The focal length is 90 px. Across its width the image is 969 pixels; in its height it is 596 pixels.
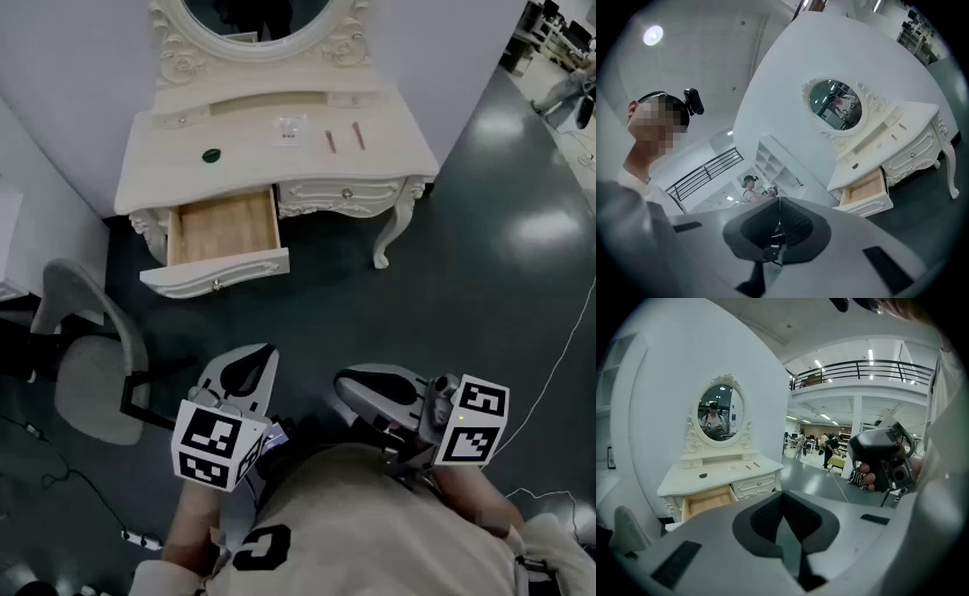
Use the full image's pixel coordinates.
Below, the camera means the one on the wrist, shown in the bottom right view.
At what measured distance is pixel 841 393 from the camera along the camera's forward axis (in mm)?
2131

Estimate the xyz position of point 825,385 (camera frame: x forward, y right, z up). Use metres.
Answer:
(2.431, 1.482, 2.153)

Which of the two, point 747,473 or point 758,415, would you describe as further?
point 758,415

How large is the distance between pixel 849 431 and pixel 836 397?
13.896 ft

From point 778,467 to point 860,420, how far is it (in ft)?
8.229

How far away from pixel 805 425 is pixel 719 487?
5984mm

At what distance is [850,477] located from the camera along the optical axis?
1894 mm

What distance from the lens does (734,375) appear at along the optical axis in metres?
0.676

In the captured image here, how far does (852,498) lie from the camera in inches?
52.25

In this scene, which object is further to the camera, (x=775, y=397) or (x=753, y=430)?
(x=775, y=397)

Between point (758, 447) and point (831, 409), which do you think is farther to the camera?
point (831, 409)

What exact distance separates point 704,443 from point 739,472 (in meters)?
0.449

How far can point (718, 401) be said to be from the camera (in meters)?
0.690

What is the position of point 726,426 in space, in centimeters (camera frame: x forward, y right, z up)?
(80.2, -56.0, 21.8)

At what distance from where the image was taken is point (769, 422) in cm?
114.1

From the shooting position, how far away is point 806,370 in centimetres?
300.1

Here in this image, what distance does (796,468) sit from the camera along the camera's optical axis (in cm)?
275.8
